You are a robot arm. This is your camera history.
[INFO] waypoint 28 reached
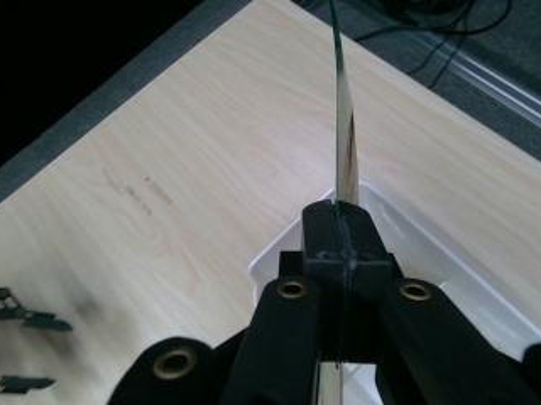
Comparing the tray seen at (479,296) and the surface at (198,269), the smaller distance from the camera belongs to the tray seen at (479,296).
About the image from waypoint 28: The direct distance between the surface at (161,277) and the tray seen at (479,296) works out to 0.310 metres.
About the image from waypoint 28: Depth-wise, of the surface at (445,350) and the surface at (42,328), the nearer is the surface at (445,350).
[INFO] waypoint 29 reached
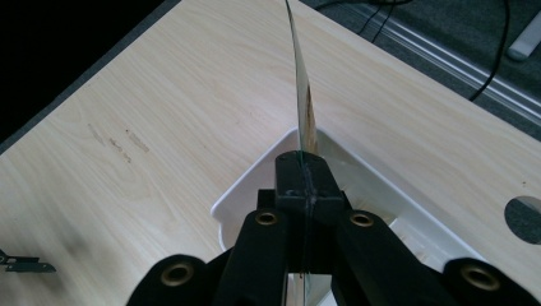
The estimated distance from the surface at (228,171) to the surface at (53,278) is 0.244 metres.
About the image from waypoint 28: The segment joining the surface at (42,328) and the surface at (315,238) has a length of 0.367 metres.
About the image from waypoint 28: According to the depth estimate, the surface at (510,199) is 0.365 metres from the camera.
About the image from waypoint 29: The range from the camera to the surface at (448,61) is 1.061 metres.
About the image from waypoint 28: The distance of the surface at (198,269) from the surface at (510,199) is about 0.336 metres.
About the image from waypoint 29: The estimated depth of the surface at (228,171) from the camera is 0.342 metres.
